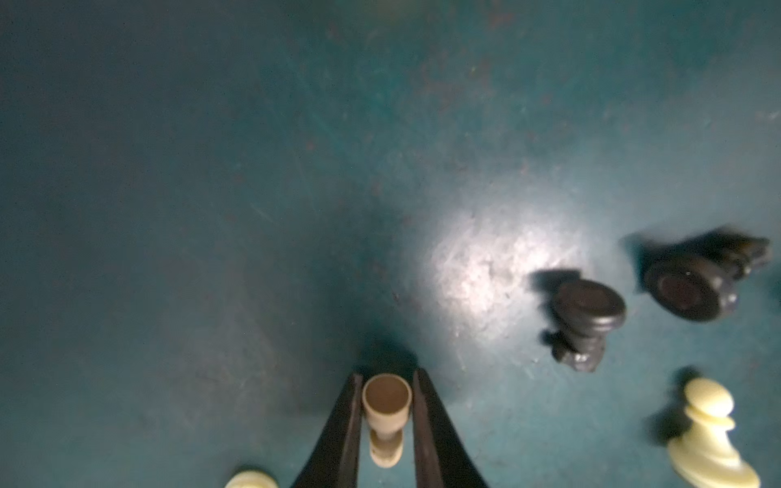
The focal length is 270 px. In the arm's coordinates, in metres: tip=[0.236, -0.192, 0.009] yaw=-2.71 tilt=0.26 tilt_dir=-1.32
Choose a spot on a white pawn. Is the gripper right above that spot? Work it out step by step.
White pawn: at (709, 463)
Where the gripper would land: (387, 392)
Offset right in the picture ≈ 0.108 m
Offset up in the picture ≈ -0.020 m
Picture right, in the arm's axes = (cos(yaw), sin(yaw)) = (cos(-2.71), sin(-2.71)) = (-0.908, -0.418)
Picture up, in the arm's axes = (-sin(yaw), cos(yaw)) = (0.418, -0.908)
Move = offset right × picture right + offset up × picture up = 0.108 × (-0.908, -0.418) + (-0.020) × (0.418, -0.908) = (-0.106, -0.027) m
Target = tip + move = (0.236, -0.192) + (-0.106, -0.027) = (0.130, -0.219) m
Distance to move = √((-0.106)² + (-0.027)²) = 0.109 m
Lined up (within 0.02 m)? 0.109 ≥ 0.02, so no
